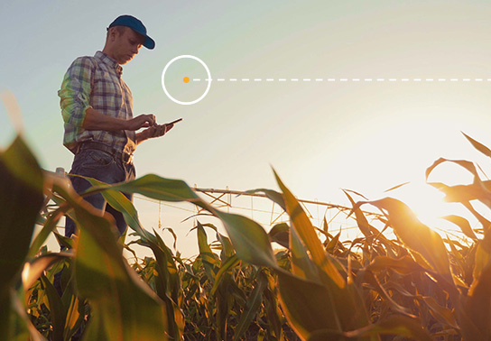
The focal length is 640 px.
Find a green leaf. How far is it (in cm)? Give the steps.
Pixel: (310, 235)
Edge pixels: (274, 172), (340, 287)
Size in the image = sqrt((340 - 274)**2 + (287 - 172)**2) = 133 px
True size ~ 29.8 cm
Distance = focal length * true size / size in the image = 640 * 29.8 / 133 = 143.4 cm
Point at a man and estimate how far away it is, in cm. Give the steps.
Pixel: (105, 115)
Edge pixels: (74, 232), (117, 17)
Size in the image = sqrt((117 - 74)**2 + (232 - 17)**2) = 219 px
True size ~ 113.5 cm
Distance = focal length * true size / size in the image = 640 * 113.5 / 219 = 331.7 cm
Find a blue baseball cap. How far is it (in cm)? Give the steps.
Pixel: (134, 27)
Edge pixels: (117, 17), (154, 42)
Size in the image = sqrt((154 - 117)**2 + (42 - 17)**2) = 45 px
True size ~ 25.5 cm
Distance = focal length * true size / size in the image = 640 * 25.5 / 45 = 362.7 cm
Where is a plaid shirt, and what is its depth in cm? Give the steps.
Pixel: (98, 96)
Edge pixels: (88, 57), (104, 143)
Size in the image = sqrt((104 - 88)**2 + (143 - 57)**2) = 87 px
True size ~ 46.2 cm
Distance = focal length * true size / size in the image = 640 * 46.2 / 87 = 339.9 cm
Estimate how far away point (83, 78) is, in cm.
327.9
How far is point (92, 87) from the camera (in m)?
3.376
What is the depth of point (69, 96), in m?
3.187
